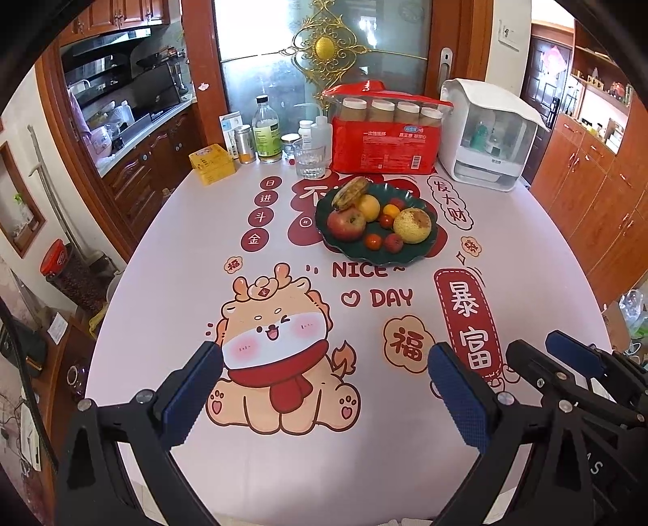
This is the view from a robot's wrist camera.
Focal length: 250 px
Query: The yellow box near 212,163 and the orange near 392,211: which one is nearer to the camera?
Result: orange
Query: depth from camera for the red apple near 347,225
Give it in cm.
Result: 41.0
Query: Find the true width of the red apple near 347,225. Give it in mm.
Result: 65
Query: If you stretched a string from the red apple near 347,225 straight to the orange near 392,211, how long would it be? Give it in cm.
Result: 11.6
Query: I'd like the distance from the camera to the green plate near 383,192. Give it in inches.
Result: 20.6
